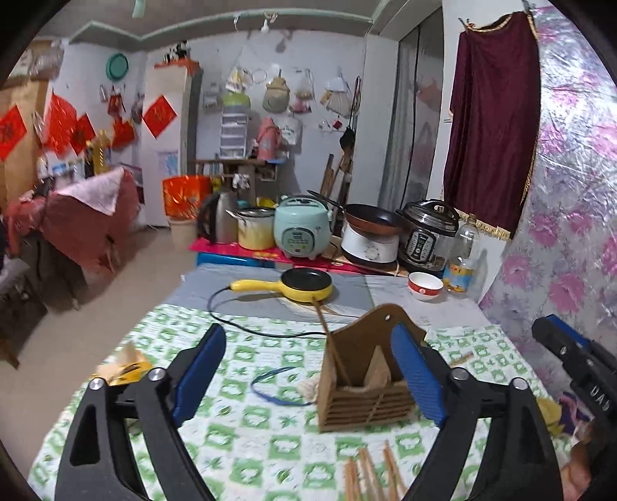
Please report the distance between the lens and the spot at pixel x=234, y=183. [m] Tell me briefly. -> Close to 1.82 meters.
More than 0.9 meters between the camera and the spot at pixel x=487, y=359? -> No
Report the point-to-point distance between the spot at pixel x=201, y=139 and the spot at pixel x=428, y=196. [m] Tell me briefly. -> approx 2.21 meters
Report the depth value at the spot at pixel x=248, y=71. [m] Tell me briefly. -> Depth: 1.74 meters.
